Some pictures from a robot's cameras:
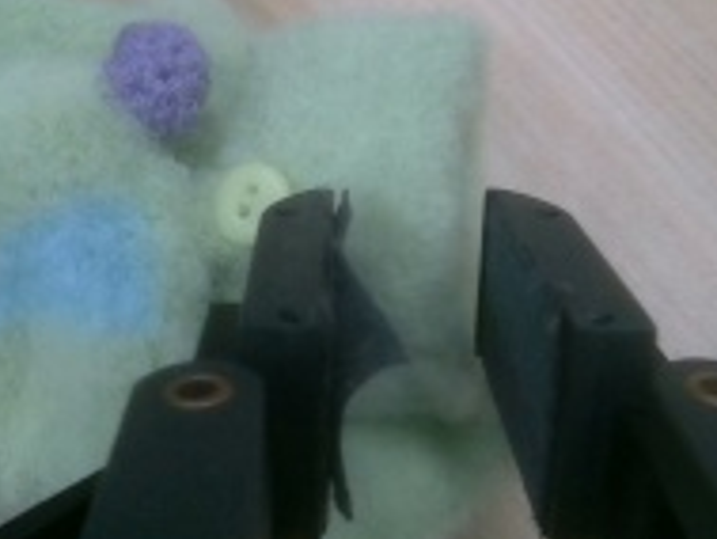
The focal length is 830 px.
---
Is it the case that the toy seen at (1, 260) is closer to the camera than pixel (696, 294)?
yes
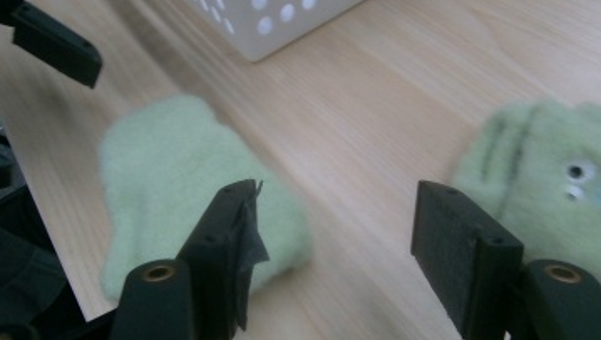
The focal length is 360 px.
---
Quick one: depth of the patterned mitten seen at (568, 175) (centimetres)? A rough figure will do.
14 centimeters
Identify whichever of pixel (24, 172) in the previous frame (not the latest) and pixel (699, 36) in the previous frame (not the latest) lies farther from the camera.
pixel (699, 36) in the previous frame (not the latest)
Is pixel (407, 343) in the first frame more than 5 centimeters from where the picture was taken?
yes
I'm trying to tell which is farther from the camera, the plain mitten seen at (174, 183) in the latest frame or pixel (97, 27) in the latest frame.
pixel (97, 27) in the latest frame
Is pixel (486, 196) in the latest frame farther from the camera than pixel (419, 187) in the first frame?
yes
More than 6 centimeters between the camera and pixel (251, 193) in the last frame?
yes
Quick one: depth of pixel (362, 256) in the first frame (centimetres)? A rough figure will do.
10 centimeters
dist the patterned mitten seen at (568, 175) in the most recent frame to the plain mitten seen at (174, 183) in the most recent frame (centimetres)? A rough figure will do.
15 centimeters
